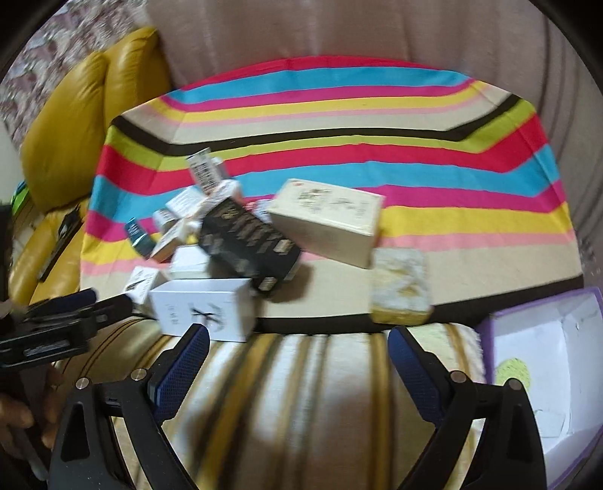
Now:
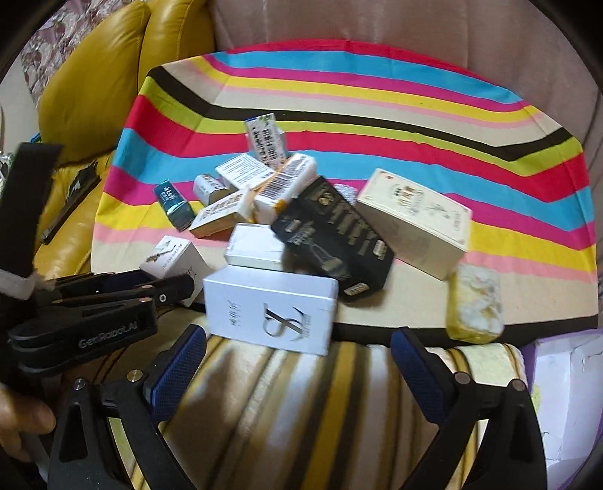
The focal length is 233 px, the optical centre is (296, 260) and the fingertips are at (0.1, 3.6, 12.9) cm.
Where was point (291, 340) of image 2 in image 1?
[215, 331]
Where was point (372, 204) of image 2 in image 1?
[277, 211]
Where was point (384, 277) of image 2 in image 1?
[287, 269]
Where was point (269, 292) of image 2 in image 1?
[191, 293]
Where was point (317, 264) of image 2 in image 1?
[232, 268]
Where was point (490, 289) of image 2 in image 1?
[409, 269]
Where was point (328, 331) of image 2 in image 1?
[238, 320]
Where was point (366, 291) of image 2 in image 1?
[276, 284]
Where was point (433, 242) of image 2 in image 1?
[339, 234]
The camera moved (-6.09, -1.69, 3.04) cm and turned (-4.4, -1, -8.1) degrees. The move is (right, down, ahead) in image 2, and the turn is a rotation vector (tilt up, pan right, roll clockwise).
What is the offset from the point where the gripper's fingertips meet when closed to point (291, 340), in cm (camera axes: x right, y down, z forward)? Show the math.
In image 1: (215, 331)
Lens distortion: too large to triangulate
Depth: about 13.4 cm
Right of the camera: about -0.3 cm
Down from the camera: about 4.8 cm
Offset = (right, down, depth) - fingertips = (-0.3, 4.8, 13.4) - (0.1, 3.6, 12.9) = (-0.4, 1.2, 0.5) cm
Would closing now pinch that exact spot? maybe
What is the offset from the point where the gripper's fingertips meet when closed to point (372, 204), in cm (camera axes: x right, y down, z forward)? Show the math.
In image 1: (277, 211)
Lens distortion: small
With the camera's turn undone = (277, 211) rotated by (4.4, 1, 8.1) degrees = (289, 190)
Shift in x = 289 - 372 = -83 px
Pixels from centre = 289 - 296 = -7 px
Depth = (focal length * move right - pixels from centre * move ahead) / shift = (233 * (-6.09) - (-7) * 3.04) / (-83) = (-1418.97 - (-21.28)) / (-83) = -1397.69 / (-83) = 16.8 cm
Right of the camera: about 5.8 cm
Down from the camera: about -4.3 cm
Offset = (right, down, depth) - fingertips = (5.8, -4.3, 16.8) - (0.1, 3.6, 12.9) = (5.7, -7.9, 3.9) cm
Would closing now pinch that exact spot? no
